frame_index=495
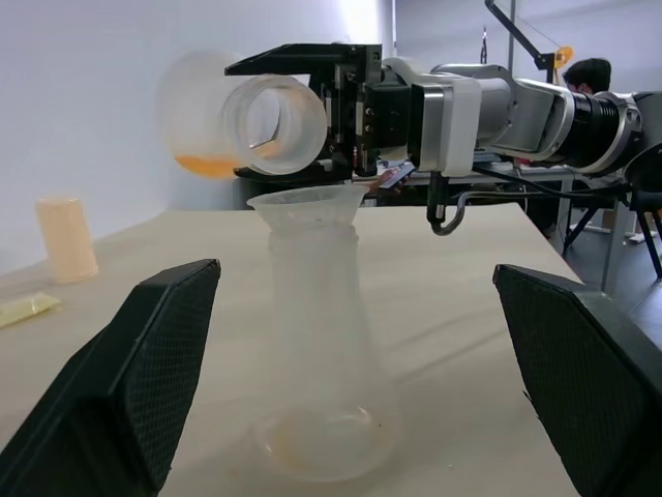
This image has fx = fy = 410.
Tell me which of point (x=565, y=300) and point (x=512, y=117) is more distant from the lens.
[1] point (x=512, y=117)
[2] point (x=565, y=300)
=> 1
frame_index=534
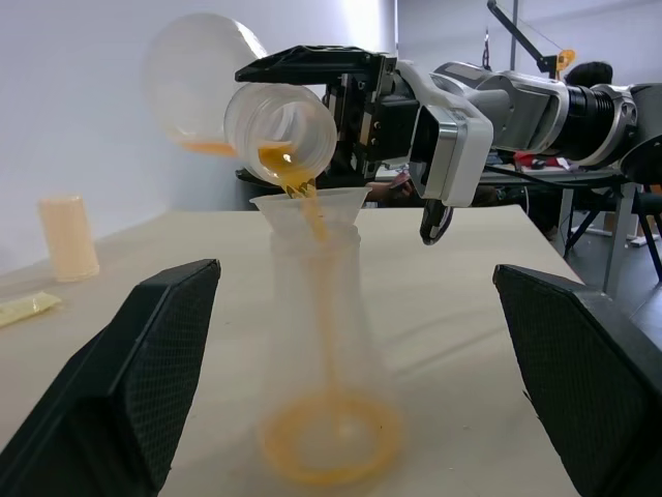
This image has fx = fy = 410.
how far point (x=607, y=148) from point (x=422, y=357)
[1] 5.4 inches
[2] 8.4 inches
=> 2
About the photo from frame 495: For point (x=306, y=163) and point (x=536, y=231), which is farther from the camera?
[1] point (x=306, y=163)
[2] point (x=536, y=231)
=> 2
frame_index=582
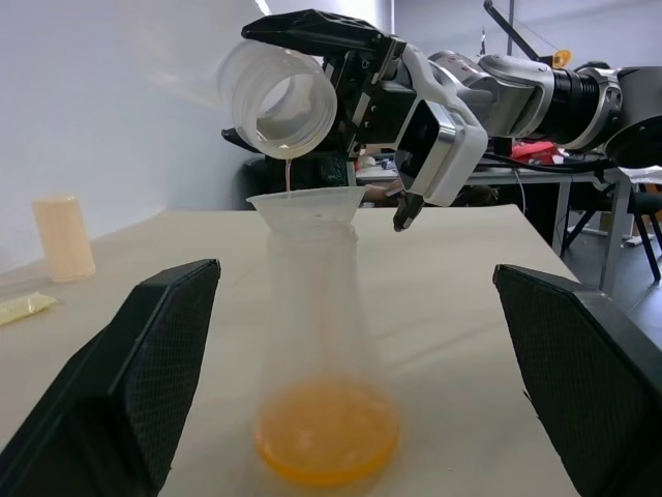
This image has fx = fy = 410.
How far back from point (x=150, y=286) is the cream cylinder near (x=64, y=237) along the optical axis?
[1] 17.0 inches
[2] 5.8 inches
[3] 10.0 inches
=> 1
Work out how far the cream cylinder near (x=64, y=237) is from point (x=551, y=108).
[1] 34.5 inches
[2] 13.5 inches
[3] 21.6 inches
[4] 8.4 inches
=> 3
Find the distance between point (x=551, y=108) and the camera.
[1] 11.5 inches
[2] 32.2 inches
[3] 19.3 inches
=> 1
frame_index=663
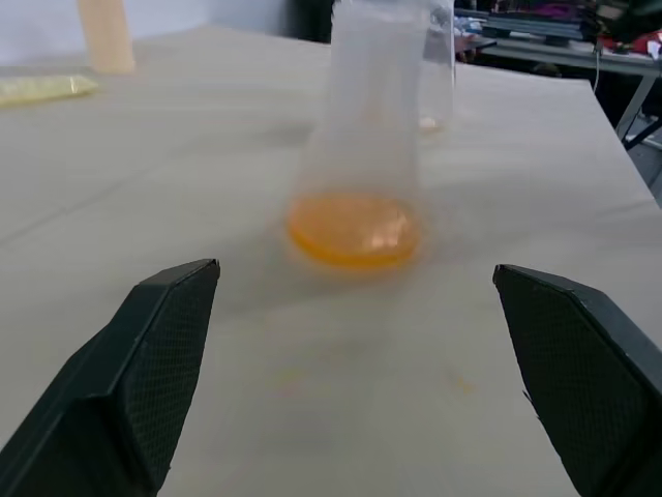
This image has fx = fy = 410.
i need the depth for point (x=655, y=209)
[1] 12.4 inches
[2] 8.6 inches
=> 1
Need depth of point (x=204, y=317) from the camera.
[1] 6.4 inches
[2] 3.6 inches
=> 2
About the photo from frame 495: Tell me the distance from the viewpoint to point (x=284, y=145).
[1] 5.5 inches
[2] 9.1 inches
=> 2
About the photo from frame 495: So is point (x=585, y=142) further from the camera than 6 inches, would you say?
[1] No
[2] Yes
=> 2
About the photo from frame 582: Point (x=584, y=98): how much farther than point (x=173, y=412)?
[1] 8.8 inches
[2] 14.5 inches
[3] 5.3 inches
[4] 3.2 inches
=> 1
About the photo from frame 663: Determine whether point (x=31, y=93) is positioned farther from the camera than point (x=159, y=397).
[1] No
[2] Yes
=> 2
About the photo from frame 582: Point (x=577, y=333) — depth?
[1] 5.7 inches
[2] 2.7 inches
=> 2
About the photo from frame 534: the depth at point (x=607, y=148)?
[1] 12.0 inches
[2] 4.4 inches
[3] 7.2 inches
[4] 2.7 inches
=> 1
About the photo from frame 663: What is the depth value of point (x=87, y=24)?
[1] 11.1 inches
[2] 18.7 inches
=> 2
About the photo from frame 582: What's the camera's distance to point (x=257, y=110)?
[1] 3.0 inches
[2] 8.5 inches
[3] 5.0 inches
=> 2
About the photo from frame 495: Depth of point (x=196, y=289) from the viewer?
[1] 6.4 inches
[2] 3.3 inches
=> 2
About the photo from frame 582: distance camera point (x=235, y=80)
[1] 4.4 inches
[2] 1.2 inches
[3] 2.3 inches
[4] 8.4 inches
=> 4
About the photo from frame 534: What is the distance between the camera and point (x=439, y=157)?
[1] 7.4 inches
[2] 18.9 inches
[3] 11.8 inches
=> 1
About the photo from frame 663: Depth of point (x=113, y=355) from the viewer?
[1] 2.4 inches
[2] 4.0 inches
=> 1
